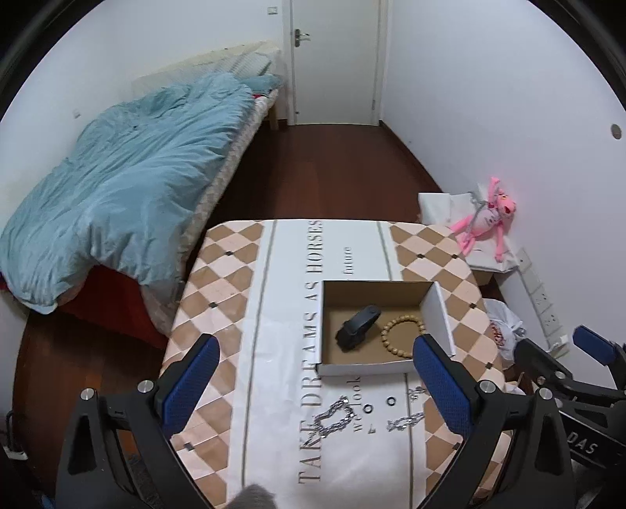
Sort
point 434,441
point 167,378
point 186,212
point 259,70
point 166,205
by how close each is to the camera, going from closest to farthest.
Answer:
point 167,378
point 434,441
point 166,205
point 186,212
point 259,70

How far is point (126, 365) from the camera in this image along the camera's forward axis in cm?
67.6

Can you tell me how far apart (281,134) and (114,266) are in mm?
2028

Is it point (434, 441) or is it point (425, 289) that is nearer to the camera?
point (434, 441)

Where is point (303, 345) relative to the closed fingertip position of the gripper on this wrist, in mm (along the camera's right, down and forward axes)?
(-16, 83, 214)

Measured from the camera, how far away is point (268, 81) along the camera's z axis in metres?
1.436

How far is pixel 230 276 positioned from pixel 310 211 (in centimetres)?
88.2

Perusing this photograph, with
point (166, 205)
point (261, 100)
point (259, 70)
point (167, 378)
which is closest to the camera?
point (167, 378)

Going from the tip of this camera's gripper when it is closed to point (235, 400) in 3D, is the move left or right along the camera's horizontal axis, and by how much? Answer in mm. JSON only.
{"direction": "left", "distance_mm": 110}

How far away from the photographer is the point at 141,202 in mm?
371

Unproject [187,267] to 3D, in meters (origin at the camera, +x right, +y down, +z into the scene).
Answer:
(-0.337, 0.003, 0.577)

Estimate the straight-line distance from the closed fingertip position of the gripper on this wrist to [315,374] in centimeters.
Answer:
22.0

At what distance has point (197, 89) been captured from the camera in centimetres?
122.0

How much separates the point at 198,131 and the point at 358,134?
68.70 inches

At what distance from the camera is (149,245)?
0.368m

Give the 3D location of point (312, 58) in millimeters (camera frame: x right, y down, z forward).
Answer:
(-12, -1863, 1564)

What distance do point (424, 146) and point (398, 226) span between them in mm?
1258

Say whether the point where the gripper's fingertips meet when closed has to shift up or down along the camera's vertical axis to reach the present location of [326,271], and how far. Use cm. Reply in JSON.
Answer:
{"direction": "up", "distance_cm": 2.5}

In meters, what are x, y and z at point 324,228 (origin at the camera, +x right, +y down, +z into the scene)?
(0.023, -0.078, 0.500)

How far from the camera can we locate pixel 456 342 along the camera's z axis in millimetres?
335

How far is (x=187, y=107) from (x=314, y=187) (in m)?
0.955

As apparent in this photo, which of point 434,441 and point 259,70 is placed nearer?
point 434,441

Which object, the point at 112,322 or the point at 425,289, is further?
the point at 112,322

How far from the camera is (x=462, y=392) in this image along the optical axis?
2.47 inches

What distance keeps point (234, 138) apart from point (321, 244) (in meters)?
0.657

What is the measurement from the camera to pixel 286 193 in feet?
4.407

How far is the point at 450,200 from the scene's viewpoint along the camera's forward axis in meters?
0.948
